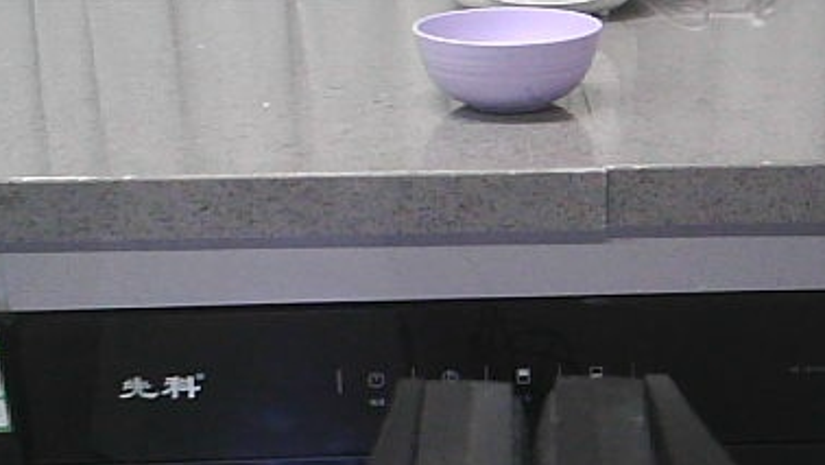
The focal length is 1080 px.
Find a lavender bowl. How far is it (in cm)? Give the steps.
Location: (505, 62)
Opposite edges: (422, 60), (592, 60)
Size in the image = 592 - 422 = 170 px
Physical size ≈ 11.7 cm
Depth = focal length · physical size / size in the image = 1080 · 11.7 / 170 = 74.3 cm
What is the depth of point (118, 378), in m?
0.692
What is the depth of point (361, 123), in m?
0.744
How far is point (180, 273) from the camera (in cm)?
66.9
